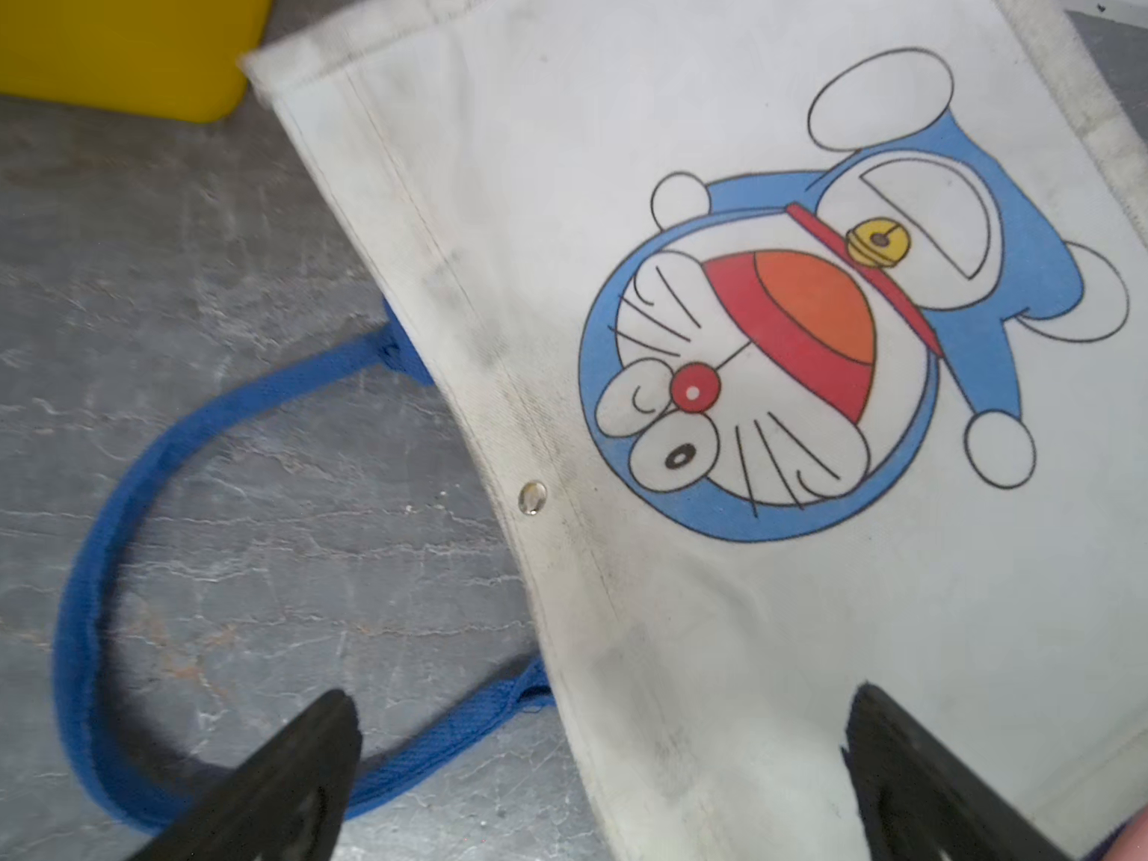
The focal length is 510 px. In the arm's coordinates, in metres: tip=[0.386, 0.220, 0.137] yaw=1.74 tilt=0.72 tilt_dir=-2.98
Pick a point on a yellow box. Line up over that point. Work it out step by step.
Yellow box: pixel (41, 57)
Where the gripper would land: (591, 648)
Gap right in the image ≈ -0.212 m
Gap up in the image ≈ 0.201 m
Image right, in the arm's axes = (cos(yaw), sin(yaw)) = (cos(1.74), sin(1.74)) = (-0.168, 0.986)
Image up, in the arm's axes = (-sin(yaw), cos(yaw)) = (-0.986, -0.168)
Move = gap right × image right + gap up × image up = -0.212 × (-0.168, 0.986) + 0.201 × (-0.986, -0.168) = (-0.163, -0.243) m
Goal = tip + move = (0.386, 0.220) + (-0.163, -0.243) = (0.223, -0.023) m
Length of the move = √((-0.163)² + (-0.243)²) = 0.293 m
Lined up already (within 0.02 m)? 0.293 ≥ 0.02, so no
